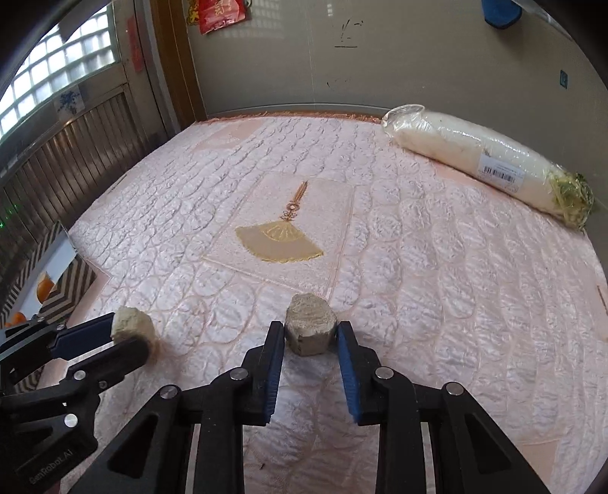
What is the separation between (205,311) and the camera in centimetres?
14.5

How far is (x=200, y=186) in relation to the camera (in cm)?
25.0

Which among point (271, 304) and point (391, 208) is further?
point (391, 208)

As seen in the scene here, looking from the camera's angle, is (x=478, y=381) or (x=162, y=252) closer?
(x=478, y=381)

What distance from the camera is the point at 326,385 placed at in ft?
0.367

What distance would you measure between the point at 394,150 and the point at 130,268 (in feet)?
1.107

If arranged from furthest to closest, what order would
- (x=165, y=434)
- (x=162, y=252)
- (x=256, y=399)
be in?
1. (x=162, y=252)
2. (x=256, y=399)
3. (x=165, y=434)

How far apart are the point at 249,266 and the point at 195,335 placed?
6.2 cm

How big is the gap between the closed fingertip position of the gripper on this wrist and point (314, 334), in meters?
0.019

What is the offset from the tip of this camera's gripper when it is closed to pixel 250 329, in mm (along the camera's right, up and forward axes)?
(-34, 0, 6)

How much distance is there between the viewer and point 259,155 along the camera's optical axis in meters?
0.279

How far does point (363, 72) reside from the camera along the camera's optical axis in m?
0.387

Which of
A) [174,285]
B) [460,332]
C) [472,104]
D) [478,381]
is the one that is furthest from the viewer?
[472,104]

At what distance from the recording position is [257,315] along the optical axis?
0.461 ft

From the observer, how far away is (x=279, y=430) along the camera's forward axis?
0.321 feet

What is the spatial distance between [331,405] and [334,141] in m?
0.314

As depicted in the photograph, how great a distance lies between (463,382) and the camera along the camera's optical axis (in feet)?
0.326

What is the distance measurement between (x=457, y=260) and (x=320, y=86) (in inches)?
21.45

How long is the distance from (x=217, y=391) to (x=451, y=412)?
0.257ft

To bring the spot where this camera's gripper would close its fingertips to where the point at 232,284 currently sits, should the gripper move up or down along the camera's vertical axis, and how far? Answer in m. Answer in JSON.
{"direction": "up", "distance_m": 0.026}

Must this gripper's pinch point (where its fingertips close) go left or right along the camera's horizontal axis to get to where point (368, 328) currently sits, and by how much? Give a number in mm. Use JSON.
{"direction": "right", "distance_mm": 35}

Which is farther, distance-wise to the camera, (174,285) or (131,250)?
(131,250)

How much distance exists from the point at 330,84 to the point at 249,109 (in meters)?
0.247

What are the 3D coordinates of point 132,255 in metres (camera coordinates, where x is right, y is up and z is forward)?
(-0.174, 0.015, 0.188)

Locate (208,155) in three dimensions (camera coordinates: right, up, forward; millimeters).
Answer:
(-150, 176, 309)

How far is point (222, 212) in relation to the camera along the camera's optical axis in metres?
0.209

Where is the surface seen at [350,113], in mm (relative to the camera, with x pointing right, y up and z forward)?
(90, 309, 384)
